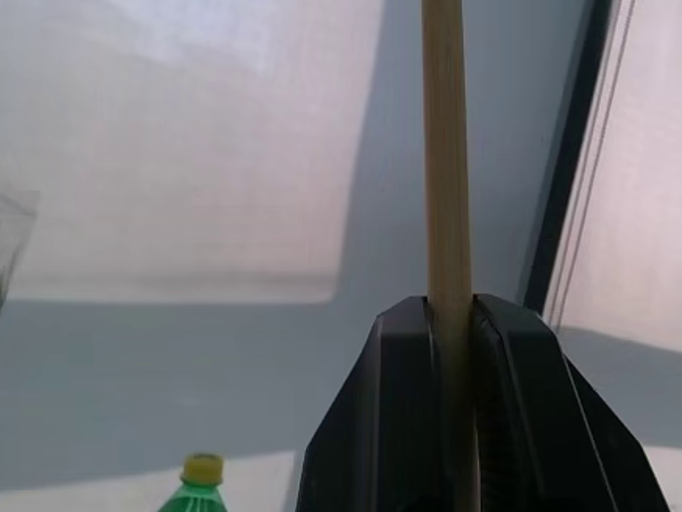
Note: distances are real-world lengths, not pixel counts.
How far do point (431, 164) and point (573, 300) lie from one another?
0.888m

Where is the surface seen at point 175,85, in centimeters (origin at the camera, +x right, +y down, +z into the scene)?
(-17.0, -17.7, 66.0)

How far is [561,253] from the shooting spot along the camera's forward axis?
886 millimetres

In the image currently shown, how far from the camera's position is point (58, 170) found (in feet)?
2.069

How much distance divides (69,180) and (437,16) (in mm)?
606

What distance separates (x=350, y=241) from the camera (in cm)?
78.2

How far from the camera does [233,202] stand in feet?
2.332

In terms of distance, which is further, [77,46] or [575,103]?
[575,103]

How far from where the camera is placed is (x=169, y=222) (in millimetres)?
685

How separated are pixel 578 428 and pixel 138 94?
2.140 ft

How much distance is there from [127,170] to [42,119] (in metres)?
0.088

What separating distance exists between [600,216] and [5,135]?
30.04 inches

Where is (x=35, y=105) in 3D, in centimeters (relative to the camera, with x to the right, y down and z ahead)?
(-28.9, -14.3, 61.4)

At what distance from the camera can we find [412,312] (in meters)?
0.087

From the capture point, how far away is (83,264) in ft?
2.149

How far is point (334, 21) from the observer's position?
714 mm

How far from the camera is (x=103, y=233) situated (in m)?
0.658

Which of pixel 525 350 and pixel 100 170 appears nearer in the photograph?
pixel 525 350

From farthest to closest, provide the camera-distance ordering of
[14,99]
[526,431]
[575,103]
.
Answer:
1. [575,103]
2. [14,99]
3. [526,431]

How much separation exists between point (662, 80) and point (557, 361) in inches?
38.16

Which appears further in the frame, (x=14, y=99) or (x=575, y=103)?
(x=575, y=103)

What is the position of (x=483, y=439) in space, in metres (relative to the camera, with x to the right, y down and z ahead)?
(0.019, 0.025, 0.082)

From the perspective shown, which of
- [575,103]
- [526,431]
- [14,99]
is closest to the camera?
[526,431]
